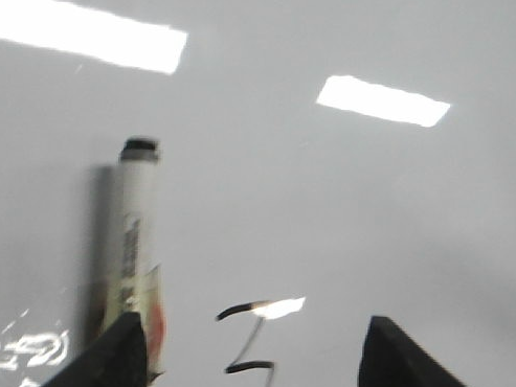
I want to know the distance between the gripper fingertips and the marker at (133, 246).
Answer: 3.6 inches.
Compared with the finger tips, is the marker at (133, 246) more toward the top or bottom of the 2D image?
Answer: Top.
